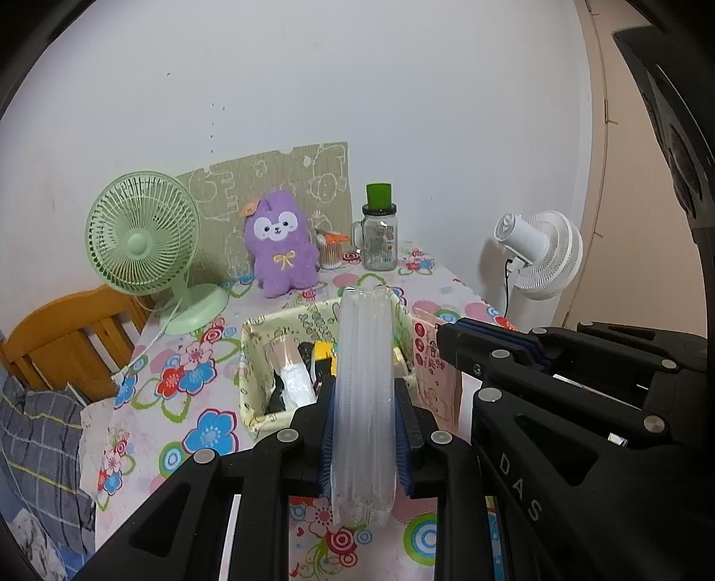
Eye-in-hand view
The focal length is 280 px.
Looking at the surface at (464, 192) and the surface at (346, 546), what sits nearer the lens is the surface at (346, 546).
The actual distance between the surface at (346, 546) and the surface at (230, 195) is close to 646 millimeters.
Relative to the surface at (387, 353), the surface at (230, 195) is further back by 401 millimeters.
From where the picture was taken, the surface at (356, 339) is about 124 millimeters away.
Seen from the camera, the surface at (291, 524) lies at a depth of 206 millimeters.
